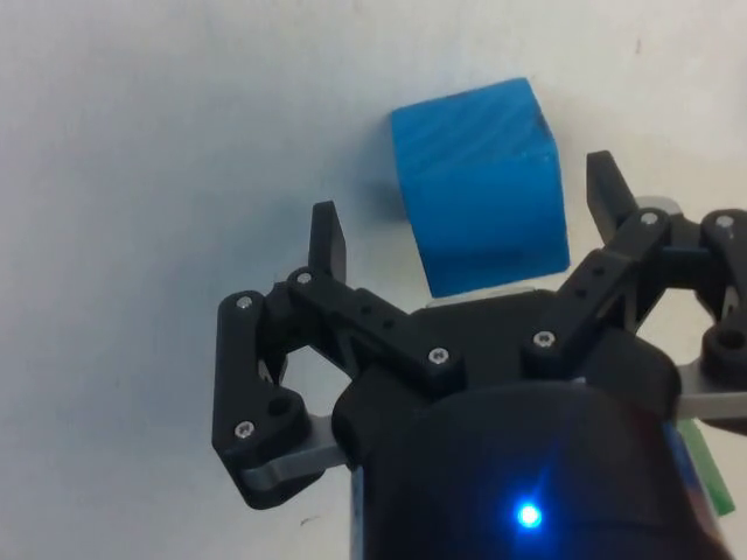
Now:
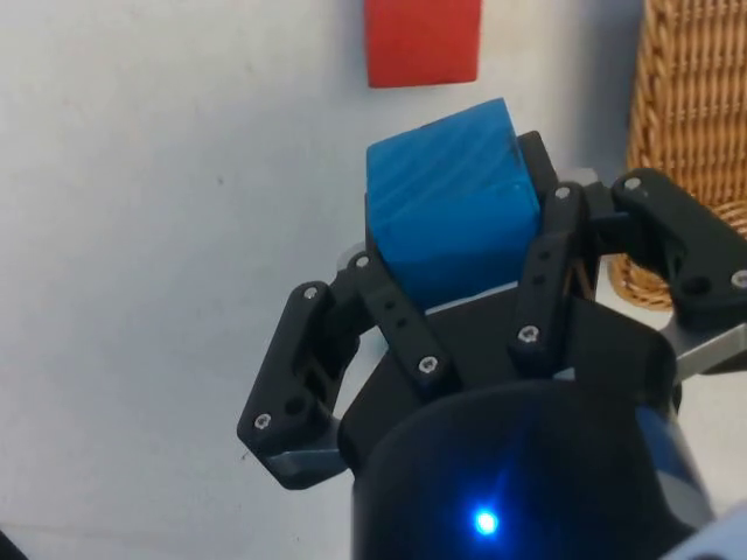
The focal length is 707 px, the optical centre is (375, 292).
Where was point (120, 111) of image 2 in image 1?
[427, 48]
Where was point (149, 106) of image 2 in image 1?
[473, 54]
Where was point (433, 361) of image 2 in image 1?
moved
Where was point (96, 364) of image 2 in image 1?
[180, 372]
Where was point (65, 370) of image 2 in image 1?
[132, 370]
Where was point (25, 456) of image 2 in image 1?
[10, 462]
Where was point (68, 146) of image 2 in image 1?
[320, 74]
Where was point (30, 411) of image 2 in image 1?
[51, 409]
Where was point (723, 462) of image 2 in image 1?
out of view
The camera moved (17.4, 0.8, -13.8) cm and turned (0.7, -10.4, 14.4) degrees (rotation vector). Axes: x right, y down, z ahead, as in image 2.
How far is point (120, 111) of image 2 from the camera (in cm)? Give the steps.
Same point in image 1: (427, 48)
Lens distortion: small
Without the rotation = (427, 48) rotated by (-0.7, 10.4, -14.4) degrees = (494, 31)
Parallax in x = 494 − 120 = 374 px
Pixels from centre = 494 − 375 = 119 px
Depth = (focal length × move right − pixels from centre × move ahead) ÷ parallax = (707 × 17.4 − 119 × (-13.8)) ÷ 374 = (12301.8 − (-1642.2)) ÷ 374 = 13944 ÷ 374 = 37.3 cm
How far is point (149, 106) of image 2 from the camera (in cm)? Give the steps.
Same point in image 1: (473, 54)
Lens distortion: small
Without the rotation = (473, 54) rotated by (-0.7, 10.4, -14.4) degrees = (542, 22)
Parallax in x = 542 − 149 = 393 px
Pixels from centre = 542 − 375 = 167 px
Depth = (focal length × move right − pixels from centre × move ahead) ÷ parallax = (707 × 17.4 − 167 × (-13.8)) ÷ 393 = (12301.8 − (-2304.6)) ÷ 393 = 14606.4 ÷ 393 = 37.2 cm
